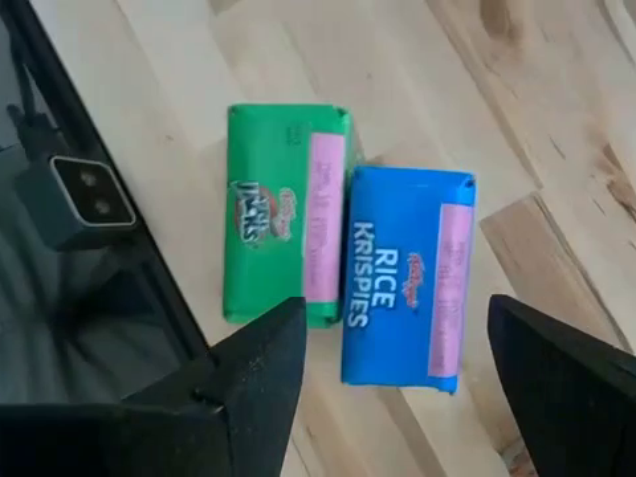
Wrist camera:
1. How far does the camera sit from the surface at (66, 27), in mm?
~298 millimetres
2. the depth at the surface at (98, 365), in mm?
~561 millimetres
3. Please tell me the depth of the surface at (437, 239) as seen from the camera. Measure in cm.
~13 centimetres
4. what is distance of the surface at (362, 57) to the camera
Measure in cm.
~26 centimetres
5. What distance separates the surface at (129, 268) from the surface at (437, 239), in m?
~0.22 metres
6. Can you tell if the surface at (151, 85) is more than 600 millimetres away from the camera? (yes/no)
no
